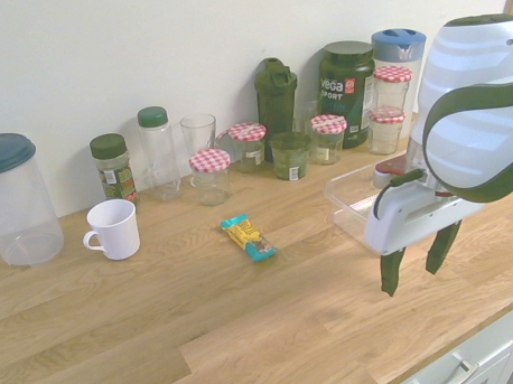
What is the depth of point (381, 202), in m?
0.493
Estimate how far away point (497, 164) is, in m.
0.343
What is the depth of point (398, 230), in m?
0.511
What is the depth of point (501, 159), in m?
0.340
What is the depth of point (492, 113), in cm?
33.7
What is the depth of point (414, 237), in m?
0.539
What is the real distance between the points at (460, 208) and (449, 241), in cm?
6.1
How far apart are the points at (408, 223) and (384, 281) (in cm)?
11.9
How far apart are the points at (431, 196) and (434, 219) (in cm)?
4.3
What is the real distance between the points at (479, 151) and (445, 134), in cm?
3.2
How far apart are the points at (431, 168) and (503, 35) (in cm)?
14.4
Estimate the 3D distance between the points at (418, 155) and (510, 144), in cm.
16.7
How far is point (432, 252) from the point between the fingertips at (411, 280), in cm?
5.1
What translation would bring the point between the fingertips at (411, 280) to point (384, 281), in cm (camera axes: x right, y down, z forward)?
-4.6, -0.2, -2.4
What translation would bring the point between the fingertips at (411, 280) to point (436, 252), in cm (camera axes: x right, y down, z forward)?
3.4, -4.0, -0.2
